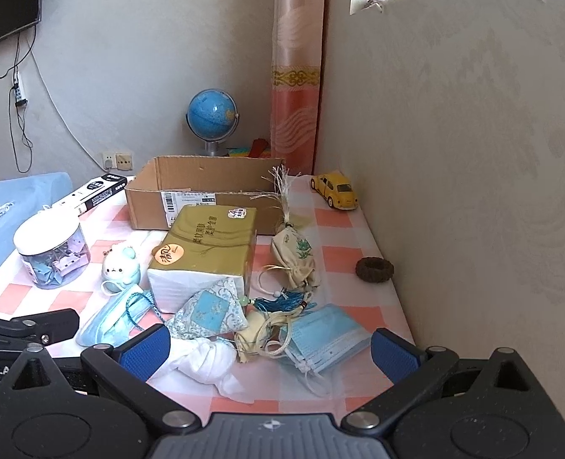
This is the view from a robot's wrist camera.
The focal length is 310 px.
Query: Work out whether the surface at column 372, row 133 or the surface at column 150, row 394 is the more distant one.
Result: The surface at column 372, row 133.
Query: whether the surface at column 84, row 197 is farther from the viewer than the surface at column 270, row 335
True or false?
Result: True.
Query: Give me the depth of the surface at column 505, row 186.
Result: 18.4 cm.
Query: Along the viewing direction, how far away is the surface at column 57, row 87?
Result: 114.1 cm.
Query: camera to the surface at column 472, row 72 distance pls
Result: 21.0 cm.
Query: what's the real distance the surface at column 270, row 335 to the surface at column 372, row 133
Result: 36.9 cm.
